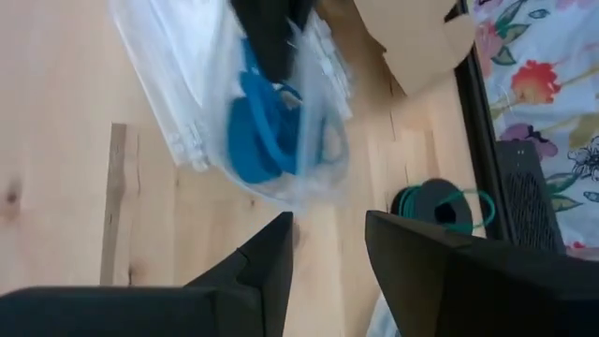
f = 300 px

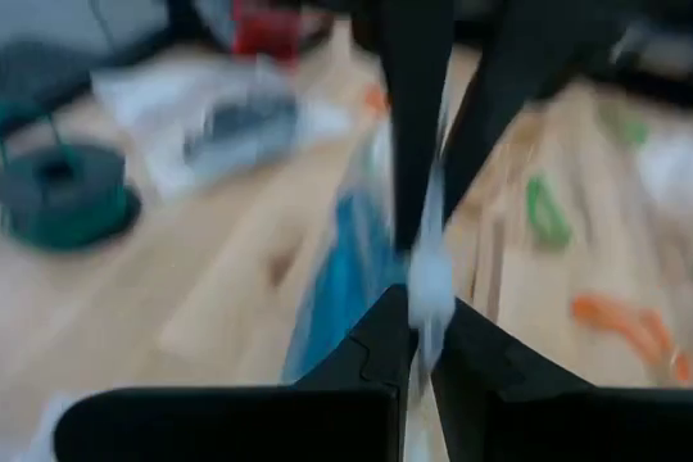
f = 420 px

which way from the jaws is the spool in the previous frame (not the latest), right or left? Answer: right
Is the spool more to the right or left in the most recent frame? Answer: left
